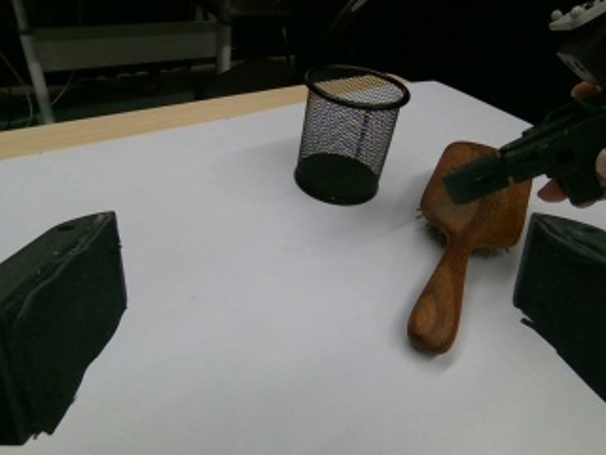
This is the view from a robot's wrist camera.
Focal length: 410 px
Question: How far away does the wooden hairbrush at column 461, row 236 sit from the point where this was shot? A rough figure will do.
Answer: Its depth is about 31 cm.

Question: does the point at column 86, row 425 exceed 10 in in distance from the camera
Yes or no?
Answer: No

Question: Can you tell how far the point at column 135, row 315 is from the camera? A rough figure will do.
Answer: The camera is 26 cm from the point at column 135, row 315.

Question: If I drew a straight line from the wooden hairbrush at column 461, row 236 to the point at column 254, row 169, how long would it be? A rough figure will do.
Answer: roughly 20 cm

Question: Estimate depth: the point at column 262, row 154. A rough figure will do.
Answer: I'd say 43 cm.

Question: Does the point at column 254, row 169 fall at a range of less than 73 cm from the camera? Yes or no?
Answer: Yes

